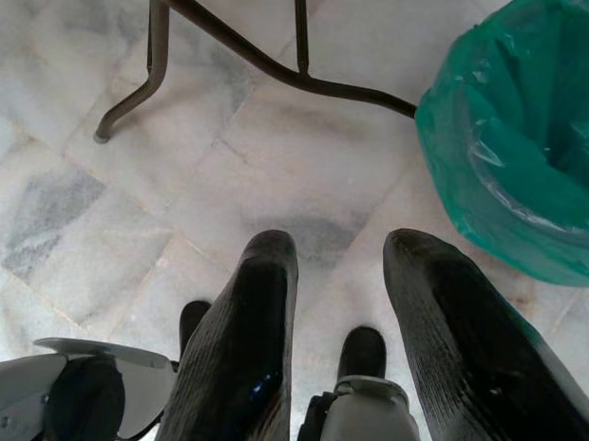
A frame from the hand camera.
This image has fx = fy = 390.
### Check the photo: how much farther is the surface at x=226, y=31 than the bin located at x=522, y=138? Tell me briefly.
by 100mm

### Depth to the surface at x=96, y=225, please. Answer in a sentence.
The depth is 740mm.

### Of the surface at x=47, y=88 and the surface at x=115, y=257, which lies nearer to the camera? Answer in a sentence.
The surface at x=115, y=257 is nearer.

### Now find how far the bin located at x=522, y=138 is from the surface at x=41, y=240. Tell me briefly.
Around 833mm, point to point.

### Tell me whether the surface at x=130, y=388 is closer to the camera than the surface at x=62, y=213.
Yes

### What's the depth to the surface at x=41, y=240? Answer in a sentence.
The surface at x=41, y=240 sits about 757mm away.

